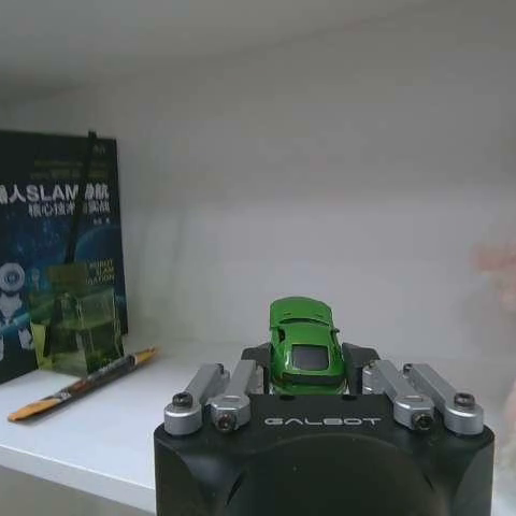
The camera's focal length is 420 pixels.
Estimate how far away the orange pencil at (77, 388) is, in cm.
37.8
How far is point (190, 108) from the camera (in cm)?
46.7
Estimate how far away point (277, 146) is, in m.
0.434
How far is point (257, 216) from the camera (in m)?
0.459
